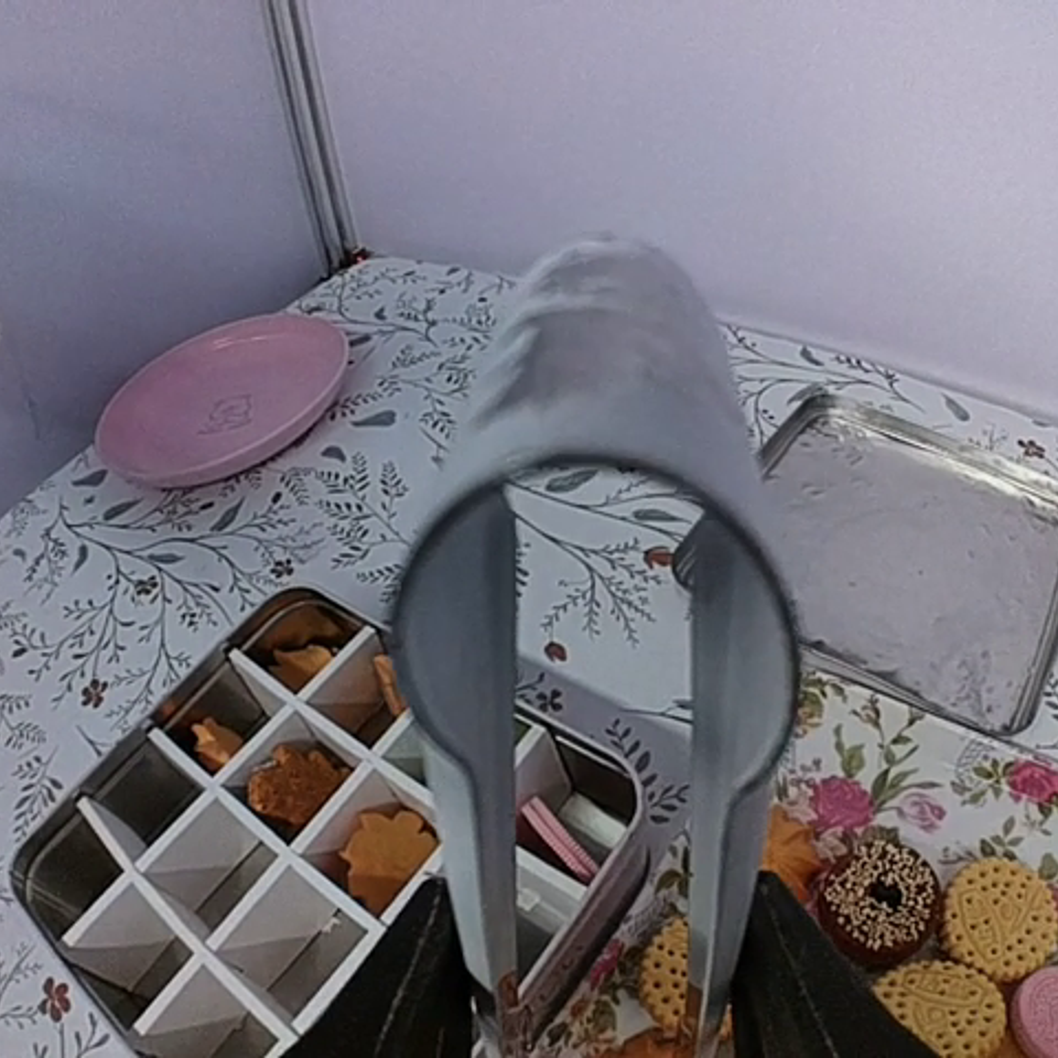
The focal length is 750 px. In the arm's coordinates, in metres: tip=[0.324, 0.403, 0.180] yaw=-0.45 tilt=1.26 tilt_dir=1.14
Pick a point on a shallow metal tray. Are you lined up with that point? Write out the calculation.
Shallow metal tray: at (931, 552)
Where the gripper would land if lowered vertically: (637, 1051)
Error right in the picture ≈ 0.163 m
Error up in the picture ≈ 0.217 m
Picture right, in the arm's axes = (cos(yaw), sin(yaw)) = (cos(-0.45), sin(-0.45)) = (0.900, -0.435)
Picture up, in the arm's axes = (-sin(yaw), cos(yaw)) = (0.435, 0.900)
Move = error right × picture right + error up × picture up = 0.163 × (0.900, -0.435) + 0.217 × (0.435, 0.900) = (0.241, 0.124) m
Goal = tip + move = (0.324, 0.403) + (0.241, 0.124) = (0.565, 0.527) m
Distance to move = √(0.241² + 0.124²) = 0.271 m
Lined up (within 0.02 m)? 0.271 ≥ 0.02, so no
